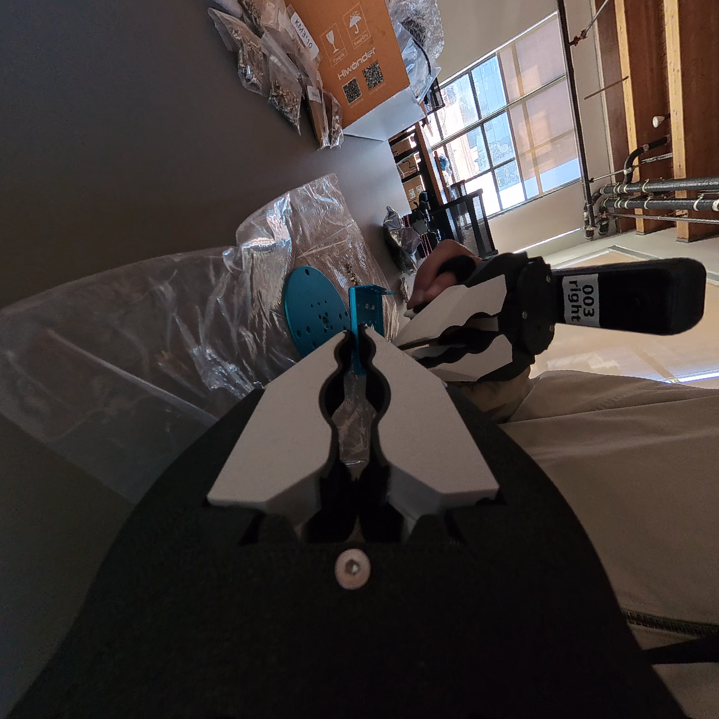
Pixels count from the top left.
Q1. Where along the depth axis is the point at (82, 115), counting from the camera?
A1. about 4 inches

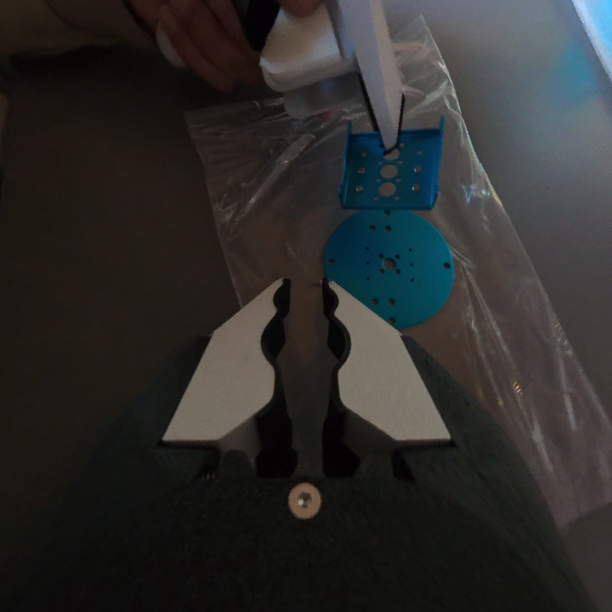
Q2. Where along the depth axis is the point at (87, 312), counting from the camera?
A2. about 6 inches

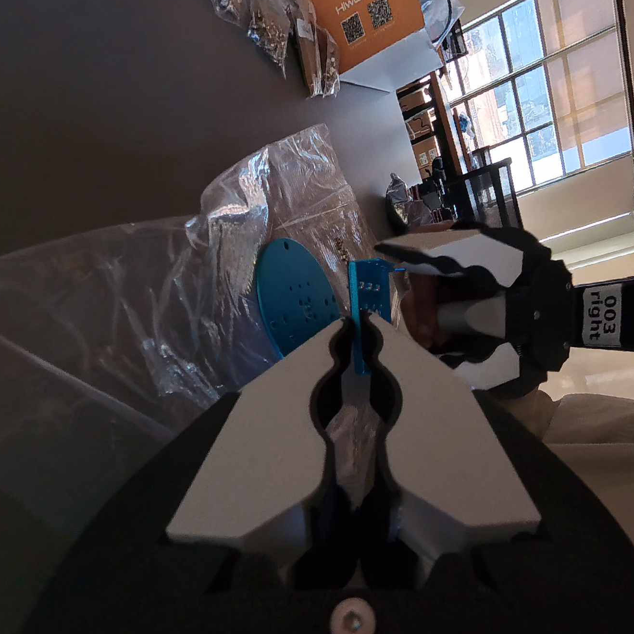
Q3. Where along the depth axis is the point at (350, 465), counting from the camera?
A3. about 8 inches

